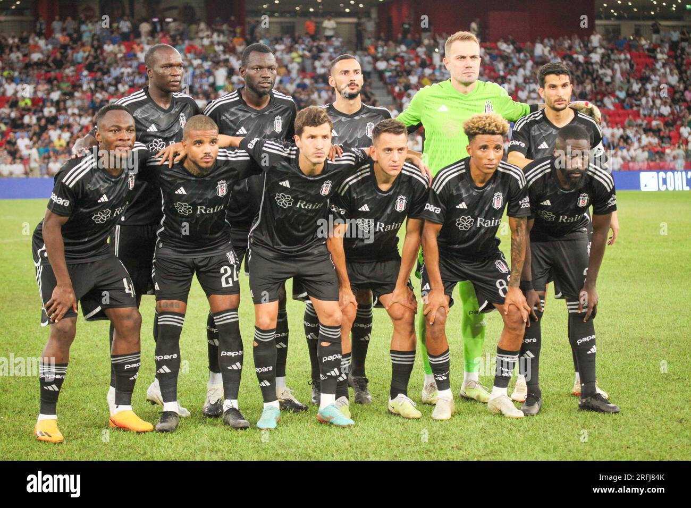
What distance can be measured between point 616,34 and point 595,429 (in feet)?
129

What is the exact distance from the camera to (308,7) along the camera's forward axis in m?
38.4

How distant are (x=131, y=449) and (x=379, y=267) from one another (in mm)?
2174

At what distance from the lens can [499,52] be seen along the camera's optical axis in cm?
3325

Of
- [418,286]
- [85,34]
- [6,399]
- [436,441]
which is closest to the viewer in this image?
[436,441]

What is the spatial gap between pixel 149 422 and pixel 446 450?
219cm

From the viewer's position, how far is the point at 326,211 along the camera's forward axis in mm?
5453

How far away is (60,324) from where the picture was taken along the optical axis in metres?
4.93

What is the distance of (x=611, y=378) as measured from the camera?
630 centimetres

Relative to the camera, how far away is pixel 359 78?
5.95 m

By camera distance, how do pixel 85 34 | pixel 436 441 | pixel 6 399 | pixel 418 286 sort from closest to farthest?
pixel 436 441 → pixel 6 399 → pixel 418 286 → pixel 85 34

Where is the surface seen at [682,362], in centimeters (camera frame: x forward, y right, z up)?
(668, 302, -97)

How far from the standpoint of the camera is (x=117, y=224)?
19.1 feet

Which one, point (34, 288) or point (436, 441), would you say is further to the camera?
point (34, 288)

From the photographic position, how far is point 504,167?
5469 mm

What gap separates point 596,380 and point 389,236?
2199 mm

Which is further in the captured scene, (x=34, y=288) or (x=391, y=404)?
(x=34, y=288)

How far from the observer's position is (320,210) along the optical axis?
5.37 metres

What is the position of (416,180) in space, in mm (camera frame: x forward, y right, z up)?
(5473, 525, 541)

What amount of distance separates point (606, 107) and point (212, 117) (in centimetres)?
2804

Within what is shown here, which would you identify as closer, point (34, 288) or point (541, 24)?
point (34, 288)

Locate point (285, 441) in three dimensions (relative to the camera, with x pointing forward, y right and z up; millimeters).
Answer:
(4824, -391, -1216)

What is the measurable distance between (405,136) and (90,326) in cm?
506
